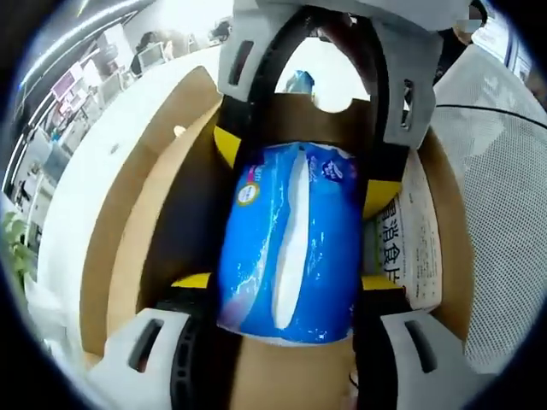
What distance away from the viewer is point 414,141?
0.069m

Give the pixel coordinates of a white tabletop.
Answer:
(77, 171)

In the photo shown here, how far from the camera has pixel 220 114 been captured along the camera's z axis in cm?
9.7

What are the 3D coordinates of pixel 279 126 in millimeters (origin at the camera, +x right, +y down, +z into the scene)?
(-2, -53, 126)

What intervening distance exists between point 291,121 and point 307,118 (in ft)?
0.037

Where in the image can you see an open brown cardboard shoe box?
(120,248)

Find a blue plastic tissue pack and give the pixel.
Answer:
[291,248]

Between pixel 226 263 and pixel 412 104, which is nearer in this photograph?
pixel 412 104

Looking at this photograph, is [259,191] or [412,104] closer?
[412,104]

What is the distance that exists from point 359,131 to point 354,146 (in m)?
0.014

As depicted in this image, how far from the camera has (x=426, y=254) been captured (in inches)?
2.83

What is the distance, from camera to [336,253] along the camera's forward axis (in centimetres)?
9.0

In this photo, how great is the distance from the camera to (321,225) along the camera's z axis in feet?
0.312

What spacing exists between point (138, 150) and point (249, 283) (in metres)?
0.206

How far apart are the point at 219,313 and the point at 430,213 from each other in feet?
0.447

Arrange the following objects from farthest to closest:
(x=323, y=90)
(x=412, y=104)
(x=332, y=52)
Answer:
(x=332, y=52) > (x=323, y=90) > (x=412, y=104)

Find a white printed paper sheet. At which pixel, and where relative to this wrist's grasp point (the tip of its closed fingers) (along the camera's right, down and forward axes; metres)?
(418, 248), offset (0.078, -0.023, -0.048)

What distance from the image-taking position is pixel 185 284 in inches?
3.19

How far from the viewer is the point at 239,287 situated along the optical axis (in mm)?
87

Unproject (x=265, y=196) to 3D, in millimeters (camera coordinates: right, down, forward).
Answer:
(-9, -2, 105)

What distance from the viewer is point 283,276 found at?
0.275 feet
